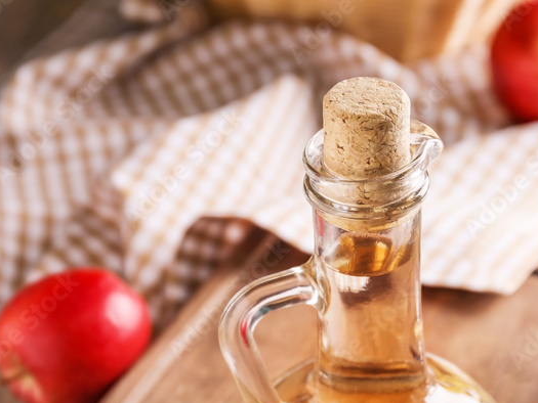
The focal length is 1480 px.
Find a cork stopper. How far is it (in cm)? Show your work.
Location: (366, 128)
Edge pixels: (362, 179), (370, 78)
Size in the image = √((370 - 362)² + (179 - 78)²) = 101 px
Actual size ≈ 2.9 cm
Depth = focal length × actual size / size in the image = 1480 × 2.9 / 101 = 42.5 cm
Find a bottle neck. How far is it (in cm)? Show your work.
Location: (370, 303)
Edge pixels: (366, 223), (374, 391)
Size in the image = √((374 - 366)² + (391 - 223)²) = 168 px
Actual size ≈ 5.2 cm
Depth = focal length × actual size / size in the image = 1480 × 5.2 / 168 = 45.8 cm
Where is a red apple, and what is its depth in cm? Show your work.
Location: (70, 340)
Edge pixels: (6, 385), (135, 293)
Size in the image = √((135 - 6)² + (385 - 293)²) = 158 px
Actual size ≈ 6.6 cm
Depth = focal length × actual size / size in the image = 1480 × 6.6 / 158 = 61.8 cm
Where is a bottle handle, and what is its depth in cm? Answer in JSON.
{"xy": [246, 345], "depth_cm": 46.3}
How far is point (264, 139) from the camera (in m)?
0.741
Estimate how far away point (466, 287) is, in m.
0.650
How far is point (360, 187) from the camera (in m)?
0.418
